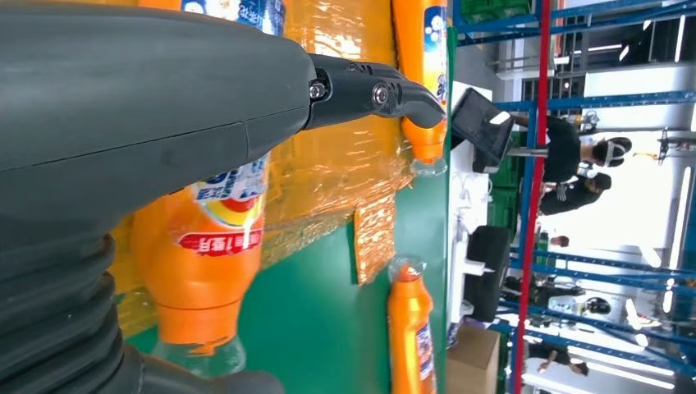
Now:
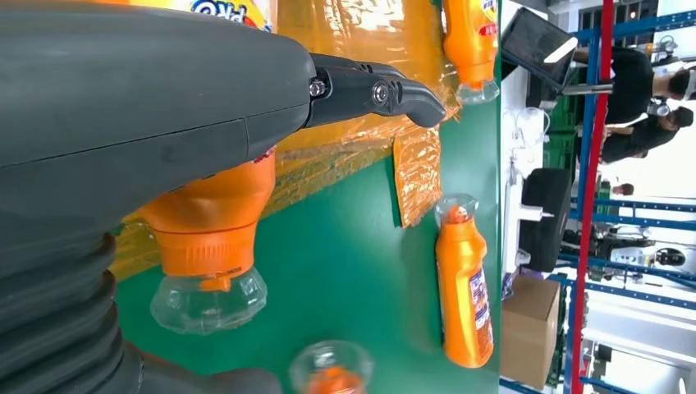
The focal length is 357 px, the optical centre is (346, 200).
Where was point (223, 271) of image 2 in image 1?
[212, 340]
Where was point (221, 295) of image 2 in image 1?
[209, 360]
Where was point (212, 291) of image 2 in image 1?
[202, 357]
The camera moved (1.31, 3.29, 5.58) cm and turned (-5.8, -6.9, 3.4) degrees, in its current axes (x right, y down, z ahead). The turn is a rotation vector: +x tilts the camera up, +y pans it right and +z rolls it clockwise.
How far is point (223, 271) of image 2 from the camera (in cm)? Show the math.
Same point in image 1: (212, 340)
Lens distortion: small
With the camera's turn undone = (212, 340) rotated by (5.8, 6.9, -3.4) degrees = (270, 302)
Disparity in x = 270 - 223 = 47 px
Pixels from centre = 270 - 346 = -76 px
Depth = (focal length · move right - pixels from centre · move ahead) / disparity = (357 · 1.31 - (-76) · 5.58) / 47 = (467.67 - (-424.08)) / 47 = 891.75 / 47 = 19.0 cm
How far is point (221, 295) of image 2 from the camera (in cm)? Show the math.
Same point in image 1: (209, 360)
Lens distortion: small
With the camera's turn undone = (209, 360) rotated by (5.8, 6.9, -3.4) degrees = (268, 320)
Disparity in x = 268 - 221 = 47 px
Pixels from centre = 268 - 346 = -78 px
Depth = (focal length · move right - pixels from centre · move ahead) / disparity = (357 · 1.31 - (-78) · 5.58) / 47 = (467.67 - (-435.24)) / 47 = 902.91 / 47 = 19.2 cm
